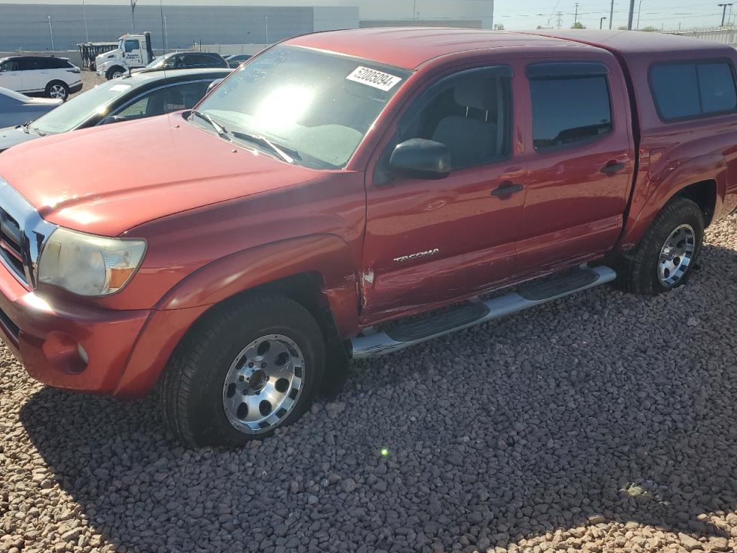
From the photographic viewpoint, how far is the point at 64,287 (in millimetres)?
2934

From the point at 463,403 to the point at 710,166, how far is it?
302 cm

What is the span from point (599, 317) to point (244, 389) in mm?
2973

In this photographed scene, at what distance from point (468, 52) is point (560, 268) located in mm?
1692

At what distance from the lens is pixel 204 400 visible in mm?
3212

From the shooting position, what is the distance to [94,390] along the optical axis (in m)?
3.00

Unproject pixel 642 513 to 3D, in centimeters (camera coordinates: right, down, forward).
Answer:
(127, 110, 322)

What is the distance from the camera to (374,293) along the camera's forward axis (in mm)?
3705

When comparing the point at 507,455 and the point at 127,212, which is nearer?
the point at 127,212

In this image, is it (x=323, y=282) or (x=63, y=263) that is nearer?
(x=63, y=263)

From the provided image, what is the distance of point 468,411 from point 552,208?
1429 mm

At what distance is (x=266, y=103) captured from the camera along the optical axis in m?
4.09

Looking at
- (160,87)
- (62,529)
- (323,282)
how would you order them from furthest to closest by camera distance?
(160,87) → (323,282) → (62,529)

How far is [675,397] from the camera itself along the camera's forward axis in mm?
4232

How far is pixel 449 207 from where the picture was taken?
3.82 metres

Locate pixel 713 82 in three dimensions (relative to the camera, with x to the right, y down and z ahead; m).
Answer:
(2.77, -1.56, 5.57)

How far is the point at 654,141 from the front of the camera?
194 inches

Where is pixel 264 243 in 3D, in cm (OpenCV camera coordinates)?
(-49, -15, 314)

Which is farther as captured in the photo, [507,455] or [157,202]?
[507,455]

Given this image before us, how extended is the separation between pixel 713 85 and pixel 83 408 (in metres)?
5.24

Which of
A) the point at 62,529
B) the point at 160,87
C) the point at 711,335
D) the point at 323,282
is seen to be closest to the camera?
the point at 62,529

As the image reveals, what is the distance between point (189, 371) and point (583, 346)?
2855 mm

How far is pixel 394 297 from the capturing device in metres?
3.81
